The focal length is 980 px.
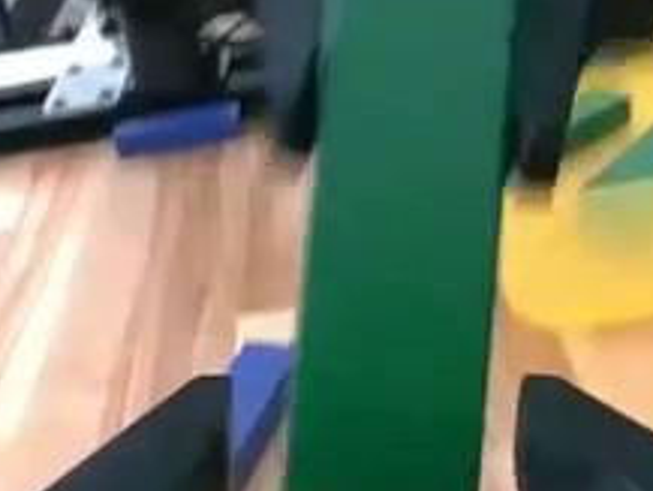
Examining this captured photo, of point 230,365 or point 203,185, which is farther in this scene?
point 203,185

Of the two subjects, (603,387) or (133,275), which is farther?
(133,275)

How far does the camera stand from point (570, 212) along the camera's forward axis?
353 millimetres

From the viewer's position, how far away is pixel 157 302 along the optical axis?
448 mm

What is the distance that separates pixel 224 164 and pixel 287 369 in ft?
0.678

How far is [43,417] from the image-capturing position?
0.392 meters

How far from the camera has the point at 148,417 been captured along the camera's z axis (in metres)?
0.093

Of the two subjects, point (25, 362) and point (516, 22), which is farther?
point (25, 362)

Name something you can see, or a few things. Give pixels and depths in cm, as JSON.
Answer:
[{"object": "upright green block", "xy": [398, 248], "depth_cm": 11.4}]

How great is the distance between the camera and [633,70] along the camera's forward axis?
562mm

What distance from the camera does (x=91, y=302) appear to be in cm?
45.7

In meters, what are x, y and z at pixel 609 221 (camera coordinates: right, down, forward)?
(0.102, -0.009, 0.357)

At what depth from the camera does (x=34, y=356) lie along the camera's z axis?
42.6 centimetres

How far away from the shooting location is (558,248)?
36.3 centimetres

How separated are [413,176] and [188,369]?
0.301m

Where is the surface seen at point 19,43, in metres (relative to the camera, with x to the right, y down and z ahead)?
(-0.555, -0.364, 1.746)

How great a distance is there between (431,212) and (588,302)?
278mm

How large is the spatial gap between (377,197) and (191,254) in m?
0.371
